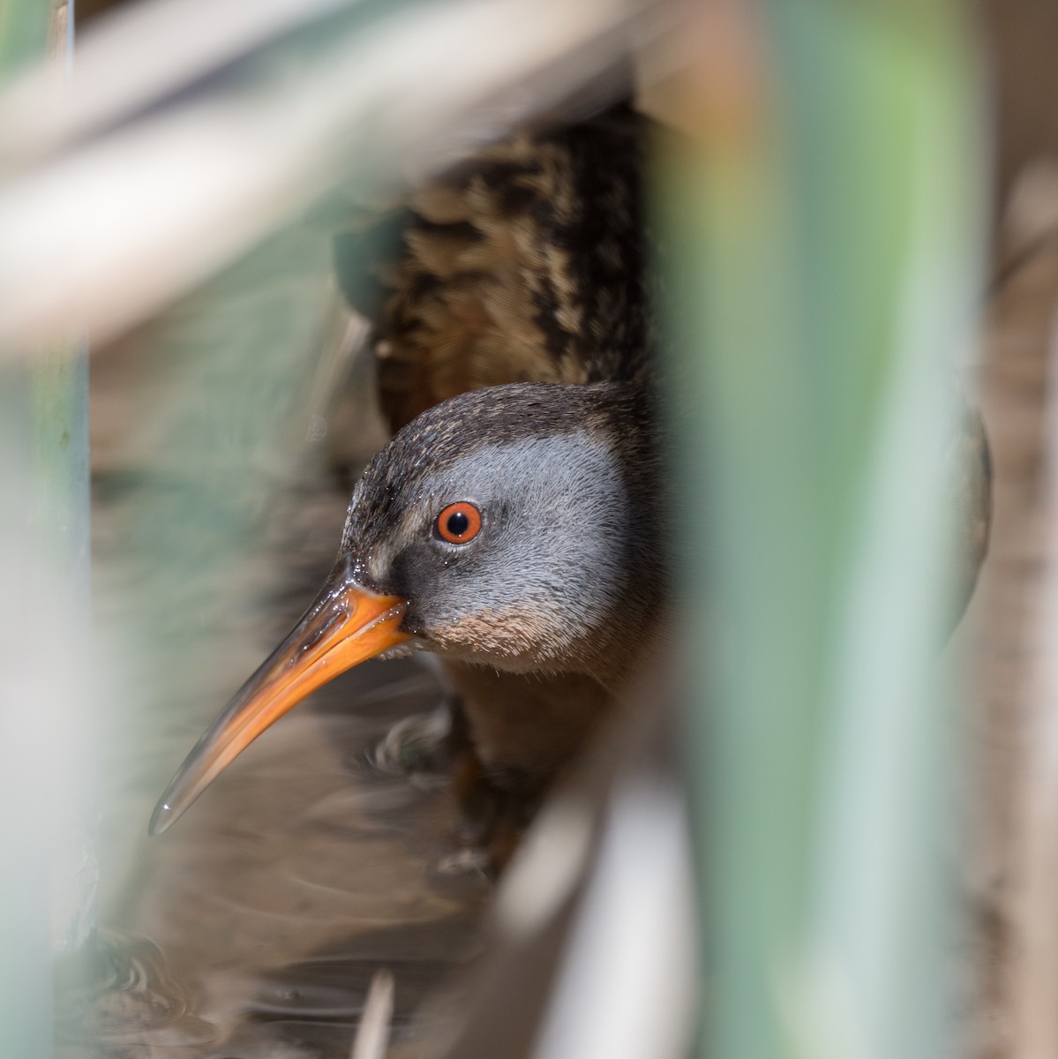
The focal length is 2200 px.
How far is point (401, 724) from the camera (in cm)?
32.7
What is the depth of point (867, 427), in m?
0.135
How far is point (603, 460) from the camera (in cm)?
23.9
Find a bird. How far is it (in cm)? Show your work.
Location: (512, 461)
Edge pixels: (480, 766), (619, 105)
Apparent size = √((619 − 480)² + (766 − 105)²) = 675 px
Actual size ≈ 7.5 cm
Depth = focal length × actual size ÷ apparent size = 2200 × 7.5 ÷ 675 = 24.4 cm
